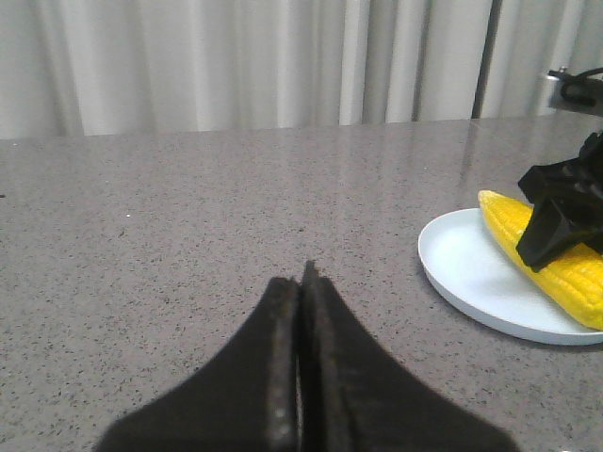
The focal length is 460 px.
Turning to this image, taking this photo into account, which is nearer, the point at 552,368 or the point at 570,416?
the point at 570,416

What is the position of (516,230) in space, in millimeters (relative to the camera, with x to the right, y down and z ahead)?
(183, 21, 396)

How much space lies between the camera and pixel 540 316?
0.357m

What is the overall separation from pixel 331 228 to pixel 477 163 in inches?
10.95

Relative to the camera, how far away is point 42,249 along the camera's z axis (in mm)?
441

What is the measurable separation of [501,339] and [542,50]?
0.658 m

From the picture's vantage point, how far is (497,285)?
0.389 metres

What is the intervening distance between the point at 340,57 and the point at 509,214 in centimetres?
43.7

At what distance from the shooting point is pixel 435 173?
0.609 meters

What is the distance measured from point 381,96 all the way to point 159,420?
79.1 cm

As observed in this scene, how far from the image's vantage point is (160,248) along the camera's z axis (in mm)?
442

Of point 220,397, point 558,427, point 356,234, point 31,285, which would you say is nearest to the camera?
point 220,397

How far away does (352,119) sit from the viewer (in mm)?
797

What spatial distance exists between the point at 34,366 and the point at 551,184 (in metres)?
0.370

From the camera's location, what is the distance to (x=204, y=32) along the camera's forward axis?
69.4 centimetres

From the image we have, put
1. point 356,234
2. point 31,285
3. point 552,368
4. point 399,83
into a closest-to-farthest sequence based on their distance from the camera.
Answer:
point 552,368 < point 31,285 < point 356,234 < point 399,83

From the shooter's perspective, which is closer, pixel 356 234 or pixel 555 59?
pixel 356 234

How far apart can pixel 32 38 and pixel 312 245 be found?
540 millimetres

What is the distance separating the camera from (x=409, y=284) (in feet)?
1.294

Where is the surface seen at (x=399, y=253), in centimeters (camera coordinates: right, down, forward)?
(9.2, 4.6, 43.7)

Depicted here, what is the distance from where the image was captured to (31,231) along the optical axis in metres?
0.469

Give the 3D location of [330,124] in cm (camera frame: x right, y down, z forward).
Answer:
(4.9, -14.1, 81.1)

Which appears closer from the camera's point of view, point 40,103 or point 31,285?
point 31,285
